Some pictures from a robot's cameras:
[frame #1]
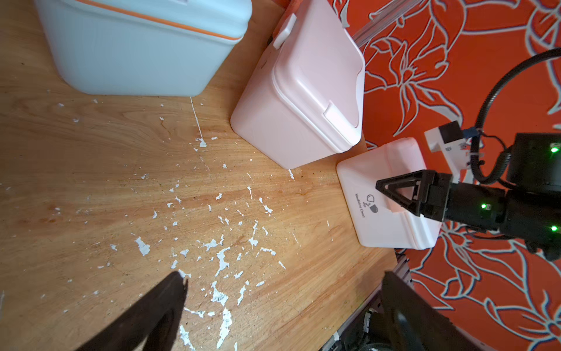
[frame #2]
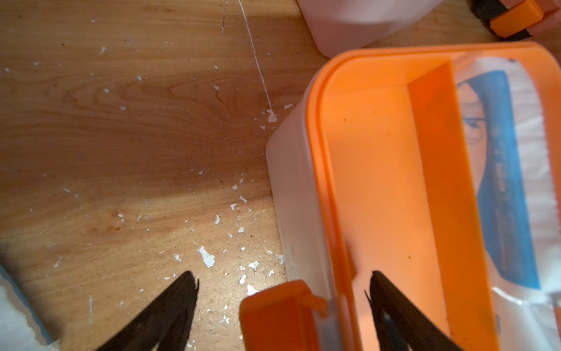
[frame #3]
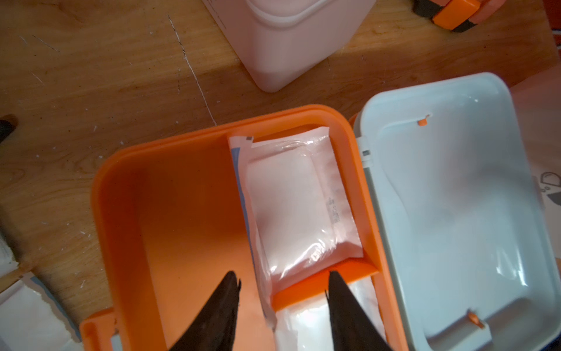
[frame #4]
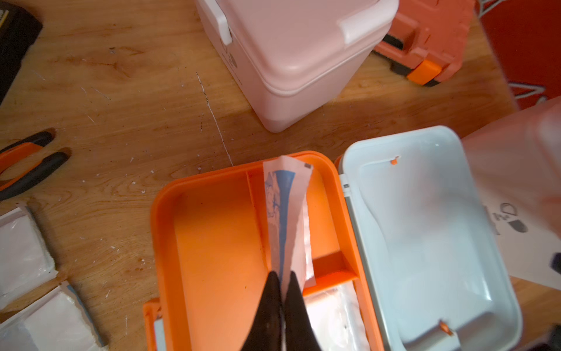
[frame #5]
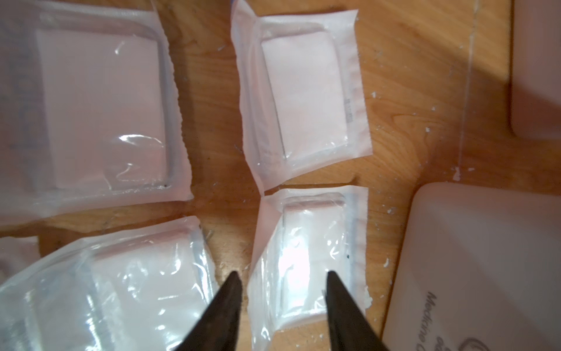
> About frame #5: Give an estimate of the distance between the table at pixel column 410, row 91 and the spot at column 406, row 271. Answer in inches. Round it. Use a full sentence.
The distance from the table at pixel column 410, row 91 to the spot at column 406, row 271 is 6 in.
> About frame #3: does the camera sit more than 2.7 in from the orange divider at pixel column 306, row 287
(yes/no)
Yes.
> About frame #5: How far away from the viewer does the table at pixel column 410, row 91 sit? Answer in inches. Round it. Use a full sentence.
The distance between the lens and the table at pixel column 410, row 91 is 7 in.
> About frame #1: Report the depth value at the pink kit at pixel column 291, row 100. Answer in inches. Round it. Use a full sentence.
The camera sees the pink kit at pixel column 291, row 100 at a depth of 9 in.
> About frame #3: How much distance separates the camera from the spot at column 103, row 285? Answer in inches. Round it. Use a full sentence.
Looking through the camera, the spot at column 103, row 285 is about 9 in away.
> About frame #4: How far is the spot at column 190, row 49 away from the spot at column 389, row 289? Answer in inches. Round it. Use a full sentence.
Between the spot at column 190, row 49 and the spot at column 389, row 289, the distance is 16 in.
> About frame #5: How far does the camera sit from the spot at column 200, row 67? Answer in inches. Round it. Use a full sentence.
The camera's distance to the spot at column 200, row 67 comes out to 5 in.
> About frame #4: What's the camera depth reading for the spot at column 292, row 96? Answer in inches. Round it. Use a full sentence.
From where the picture was taken, the spot at column 292, row 96 is about 8 in away.
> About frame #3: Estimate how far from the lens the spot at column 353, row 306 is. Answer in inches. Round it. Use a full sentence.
The range from the camera to the spot at column 353, row 306 is 3 in.
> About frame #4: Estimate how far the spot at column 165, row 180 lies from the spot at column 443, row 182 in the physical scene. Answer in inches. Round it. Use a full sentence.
The straight-line distance between the spot at column 443, row 182 and the spot at column 165, row 180 is 14 in.
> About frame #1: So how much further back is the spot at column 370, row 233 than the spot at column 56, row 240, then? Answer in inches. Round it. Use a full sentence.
The extra depth of the spot at column 370, row 233 over the spot at column 56, row 240 is 12 in.
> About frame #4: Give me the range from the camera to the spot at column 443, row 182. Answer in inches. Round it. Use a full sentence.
Along the camera's viewing axis, the spot at column 443, row 182 is 9 in out.
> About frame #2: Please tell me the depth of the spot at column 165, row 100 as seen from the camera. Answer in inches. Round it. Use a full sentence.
The camera sees the spot at column 165, row 100 at a depth of 7 in.
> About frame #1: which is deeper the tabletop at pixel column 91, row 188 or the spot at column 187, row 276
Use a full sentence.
Of the tabletop at pixel column 91, row 188 and the spot at column 187, row 276, the one sitting further away is the spot at column 187, row 276.
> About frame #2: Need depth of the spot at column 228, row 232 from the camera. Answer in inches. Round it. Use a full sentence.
The spot at column 228, row 232 lies at roughly 7 in from the camera.
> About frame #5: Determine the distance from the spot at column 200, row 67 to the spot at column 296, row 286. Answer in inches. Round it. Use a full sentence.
Measured point to point, the spot at column 200, row 67 and the spot at column 296, row 286 are 6 in apart.
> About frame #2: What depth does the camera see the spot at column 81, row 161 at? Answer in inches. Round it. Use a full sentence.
The spot at column 81, row 161 appears at a camera distance of 6 in.
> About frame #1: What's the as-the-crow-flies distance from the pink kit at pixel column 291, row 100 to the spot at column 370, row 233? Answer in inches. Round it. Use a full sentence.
Measured point to point, the pink kit at pixel column 291, row 100 and the spot at column 370, row 233 are 15 in apart.
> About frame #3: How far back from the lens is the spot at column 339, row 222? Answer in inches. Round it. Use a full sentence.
The depth at the spot at column 339, row 222 is 6 in.
